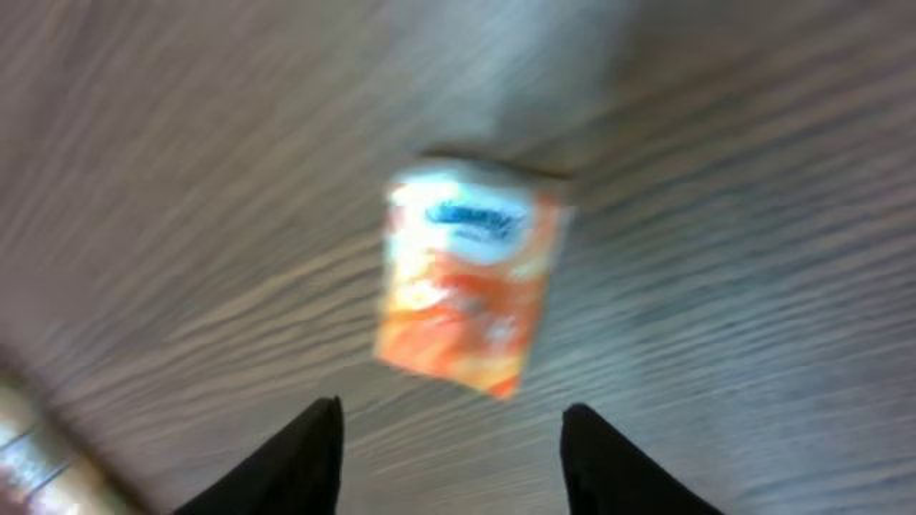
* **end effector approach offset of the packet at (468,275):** 5 centimeters
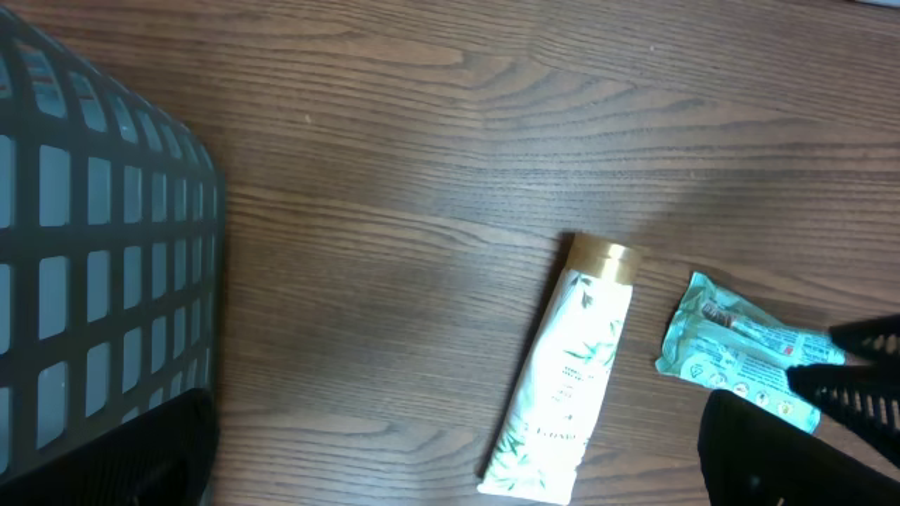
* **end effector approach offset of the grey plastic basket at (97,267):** 8 centimeters
